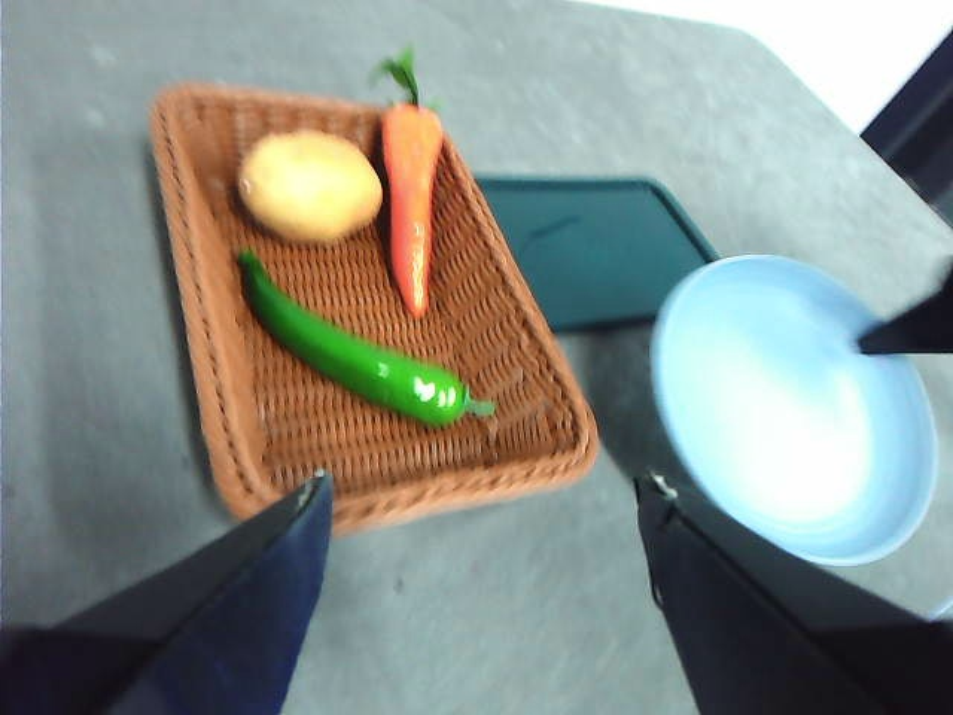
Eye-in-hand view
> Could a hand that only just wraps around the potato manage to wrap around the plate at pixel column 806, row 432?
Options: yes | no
no
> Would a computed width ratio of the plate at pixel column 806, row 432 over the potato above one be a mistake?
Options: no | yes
no
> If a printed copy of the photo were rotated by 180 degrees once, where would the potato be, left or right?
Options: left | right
right
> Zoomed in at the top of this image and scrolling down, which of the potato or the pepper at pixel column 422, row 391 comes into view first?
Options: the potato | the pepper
the potato
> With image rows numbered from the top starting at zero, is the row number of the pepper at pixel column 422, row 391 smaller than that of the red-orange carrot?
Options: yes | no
no
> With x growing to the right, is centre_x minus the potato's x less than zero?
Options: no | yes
no
